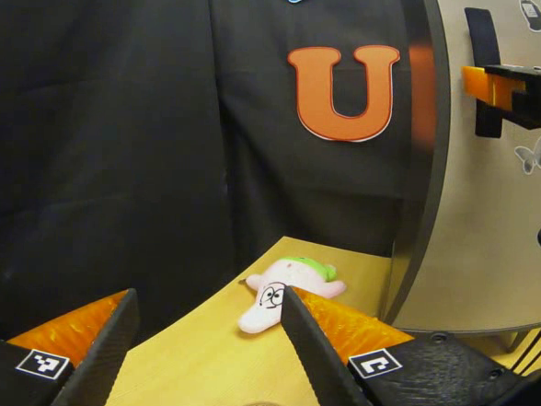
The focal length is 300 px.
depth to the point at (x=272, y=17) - 78.5 cm
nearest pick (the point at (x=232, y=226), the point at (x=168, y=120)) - The point at (x=168, y=120)
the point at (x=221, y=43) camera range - 86.9 cm
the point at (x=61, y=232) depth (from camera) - 64.5 cm
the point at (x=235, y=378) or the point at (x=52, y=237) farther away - The point at (x=52, y=237)
